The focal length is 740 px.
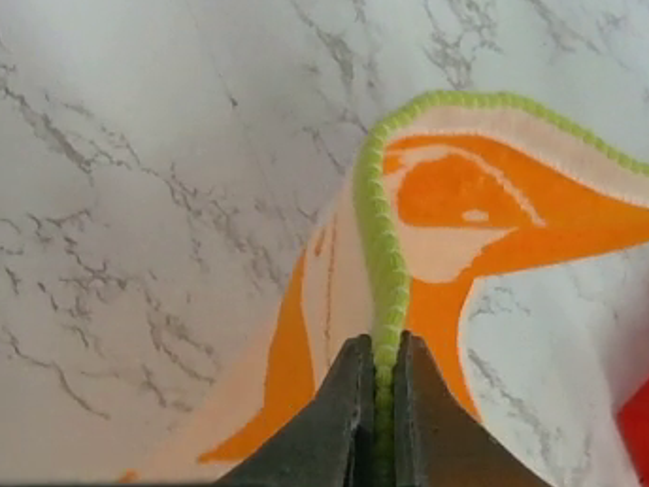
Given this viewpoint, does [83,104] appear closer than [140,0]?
Yes

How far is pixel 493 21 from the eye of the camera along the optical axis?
455 millimetres

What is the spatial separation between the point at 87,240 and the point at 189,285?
1.78 inches

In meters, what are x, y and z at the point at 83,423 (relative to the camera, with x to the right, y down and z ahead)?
(-0.091, 0.069, 0.289)

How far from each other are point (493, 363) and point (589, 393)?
8.6cm

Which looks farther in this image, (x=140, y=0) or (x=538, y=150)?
(x=140, y=0)

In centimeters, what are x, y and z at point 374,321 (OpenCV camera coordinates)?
(1.0, 1.5, 13.9)

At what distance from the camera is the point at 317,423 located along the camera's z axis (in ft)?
0.320

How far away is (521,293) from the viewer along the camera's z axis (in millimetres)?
430

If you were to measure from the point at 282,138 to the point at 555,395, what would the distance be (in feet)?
0.735

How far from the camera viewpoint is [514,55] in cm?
46.1

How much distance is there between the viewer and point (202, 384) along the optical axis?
0.317m

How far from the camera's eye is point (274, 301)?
34.2 cm

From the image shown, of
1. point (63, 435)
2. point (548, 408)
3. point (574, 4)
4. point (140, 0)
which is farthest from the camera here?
point (574, 4)

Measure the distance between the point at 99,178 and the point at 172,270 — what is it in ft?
0.156

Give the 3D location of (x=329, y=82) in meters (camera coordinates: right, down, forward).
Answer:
(0.003, -0.082, 0.379)

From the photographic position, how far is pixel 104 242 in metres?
0.306

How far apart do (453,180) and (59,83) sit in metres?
0.181

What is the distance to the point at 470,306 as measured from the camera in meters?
0.406

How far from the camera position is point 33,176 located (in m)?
0.295

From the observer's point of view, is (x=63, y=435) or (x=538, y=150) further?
(x=63, y=435)

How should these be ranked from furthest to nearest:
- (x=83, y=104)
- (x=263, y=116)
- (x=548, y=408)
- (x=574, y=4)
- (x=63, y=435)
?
(x=574, y=4)
(x=548, y=408)
(x=263, y=116)
(x=83, y=104)
(x=63, y=435)

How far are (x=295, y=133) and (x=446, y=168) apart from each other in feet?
0.569
